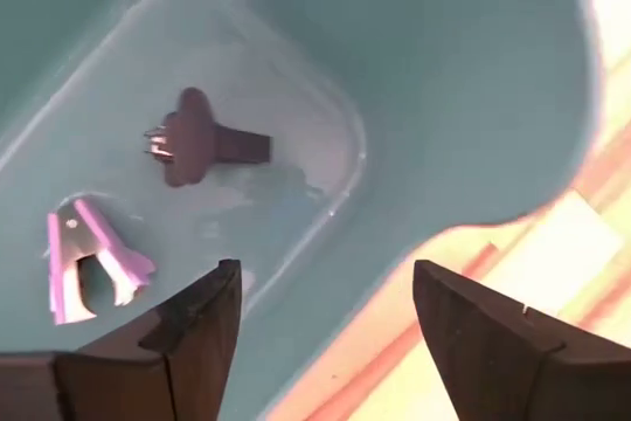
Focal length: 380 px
What is the depth gap between the gripper fingertips and the teal bin at (469,105), along the approach direction only? [cm] Number only. -> 2.0
How do I reposition the tool tip sideways and up or down so it's aimed at the teal bin at (469,105)? [cm] -> right 4.1 and up 4.7
